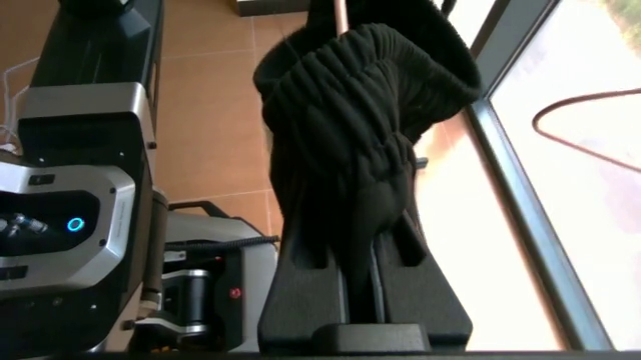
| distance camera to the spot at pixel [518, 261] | 120cm |
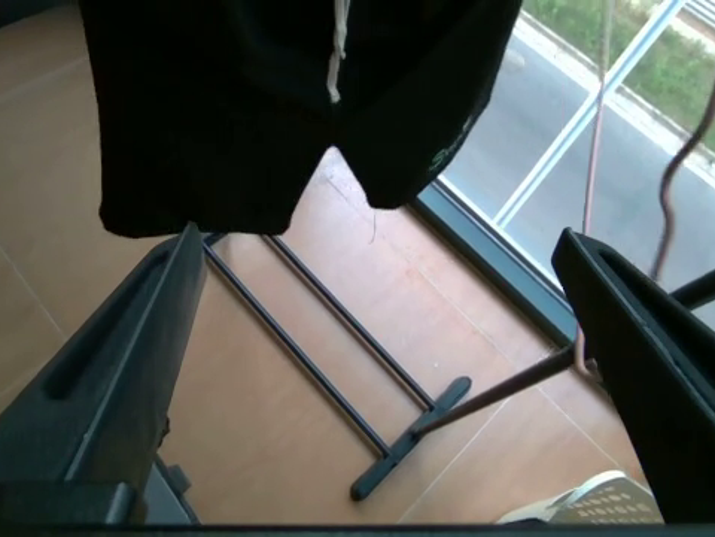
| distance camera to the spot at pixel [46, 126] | 136cm |
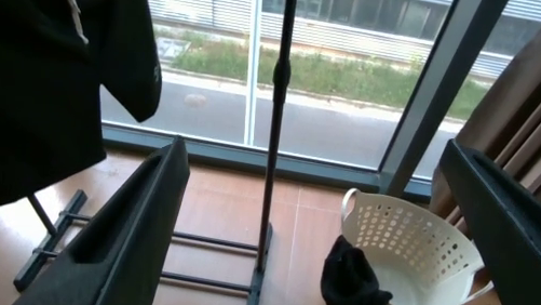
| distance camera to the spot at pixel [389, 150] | 153cm |
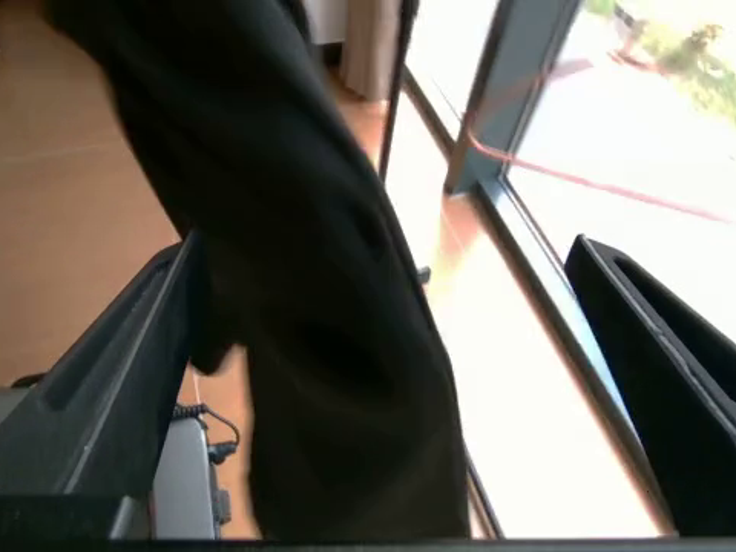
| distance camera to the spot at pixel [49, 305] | 125cm |
